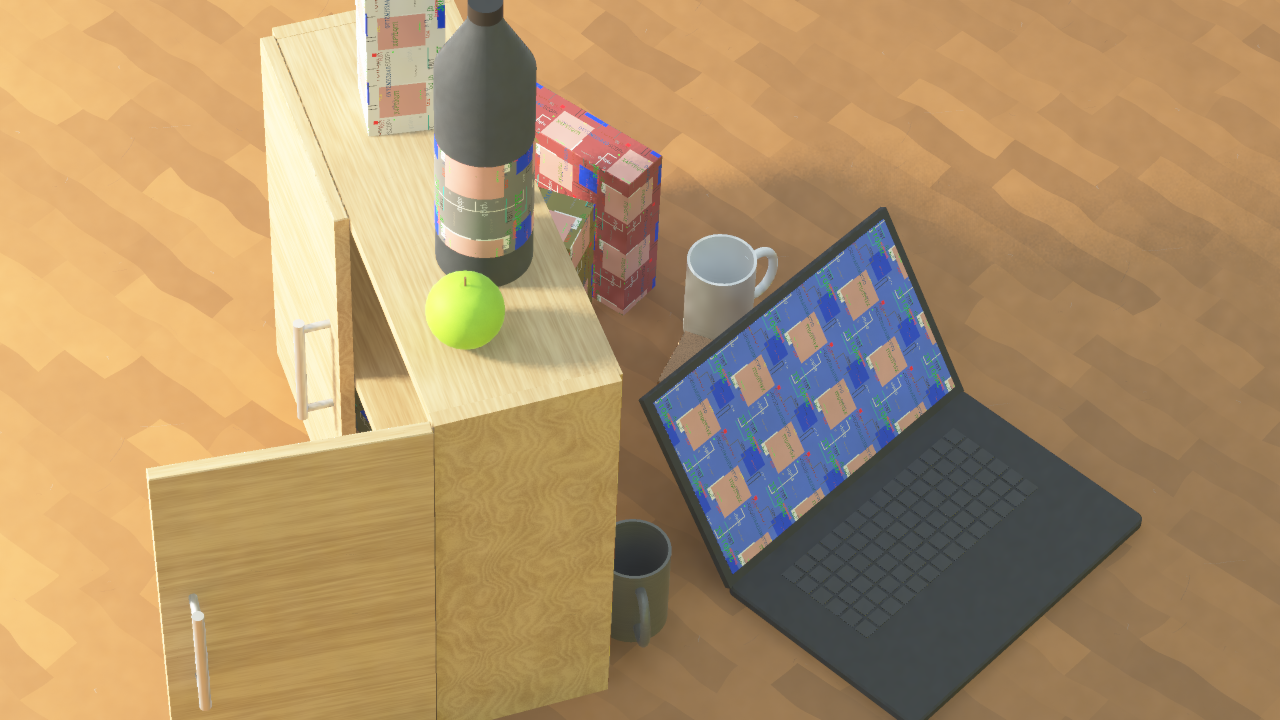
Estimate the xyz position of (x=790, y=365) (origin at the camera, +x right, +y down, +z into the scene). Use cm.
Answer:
(14.8, 0.5, 386.2)

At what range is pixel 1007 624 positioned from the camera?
381.4 cm

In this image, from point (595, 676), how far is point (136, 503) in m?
0.51

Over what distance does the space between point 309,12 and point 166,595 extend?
108.3 centimetres

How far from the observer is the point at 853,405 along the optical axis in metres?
3.92

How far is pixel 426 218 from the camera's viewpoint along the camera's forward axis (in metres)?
3.54

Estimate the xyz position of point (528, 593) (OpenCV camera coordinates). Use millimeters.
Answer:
(-102, 215, 3604)

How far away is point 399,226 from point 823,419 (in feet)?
1.86

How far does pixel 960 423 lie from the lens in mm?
3980

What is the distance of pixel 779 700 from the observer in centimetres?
376.0

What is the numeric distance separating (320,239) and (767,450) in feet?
1.70

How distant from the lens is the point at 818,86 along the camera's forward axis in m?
4.31

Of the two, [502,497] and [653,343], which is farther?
[653,343]

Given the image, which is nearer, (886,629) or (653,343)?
(886,629)

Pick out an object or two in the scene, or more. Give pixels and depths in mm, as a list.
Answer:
- bottle (484,147): 3350 mm
- laptop (873,482): 3926 mm

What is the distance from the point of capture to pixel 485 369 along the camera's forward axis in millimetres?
3423

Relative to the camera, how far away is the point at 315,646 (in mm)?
3561
